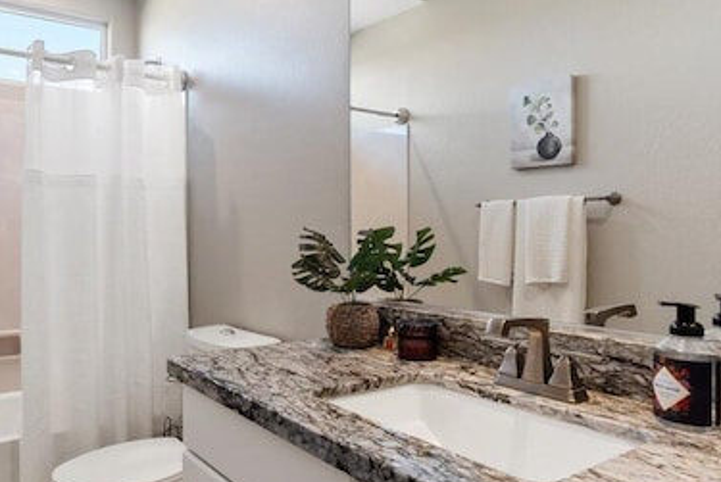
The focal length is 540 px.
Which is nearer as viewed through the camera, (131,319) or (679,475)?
(679,475)

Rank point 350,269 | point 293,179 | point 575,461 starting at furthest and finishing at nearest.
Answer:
point 293,179 > point 350,269 > point 575,461

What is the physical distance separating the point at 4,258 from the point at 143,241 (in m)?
0.97

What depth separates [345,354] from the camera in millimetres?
1317

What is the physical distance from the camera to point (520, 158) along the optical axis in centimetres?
123

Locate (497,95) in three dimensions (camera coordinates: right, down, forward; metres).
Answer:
(0.28, -0.32, 1.26)

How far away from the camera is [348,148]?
1.59 m

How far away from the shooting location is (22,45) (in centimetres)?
254

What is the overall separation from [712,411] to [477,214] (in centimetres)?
58

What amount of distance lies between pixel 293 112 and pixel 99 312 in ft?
3.48

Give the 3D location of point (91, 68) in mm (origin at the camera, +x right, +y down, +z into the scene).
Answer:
(-1030, -663, 1921)

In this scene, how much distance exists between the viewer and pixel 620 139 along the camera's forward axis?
3.55ft

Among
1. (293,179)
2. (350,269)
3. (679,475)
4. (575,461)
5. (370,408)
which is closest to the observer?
(679,475)

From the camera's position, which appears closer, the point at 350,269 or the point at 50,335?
the point at 350,269

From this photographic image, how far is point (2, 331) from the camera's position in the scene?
242cm

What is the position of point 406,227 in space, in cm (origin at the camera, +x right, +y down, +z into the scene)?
(11, -3, 145)

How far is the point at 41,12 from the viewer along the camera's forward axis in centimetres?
258

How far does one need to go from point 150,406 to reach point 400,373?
1.37m

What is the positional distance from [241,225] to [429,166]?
882 millimetres

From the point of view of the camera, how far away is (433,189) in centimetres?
140

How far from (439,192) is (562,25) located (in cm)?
43

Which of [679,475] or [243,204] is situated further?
[243,204]

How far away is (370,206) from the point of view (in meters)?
1.53
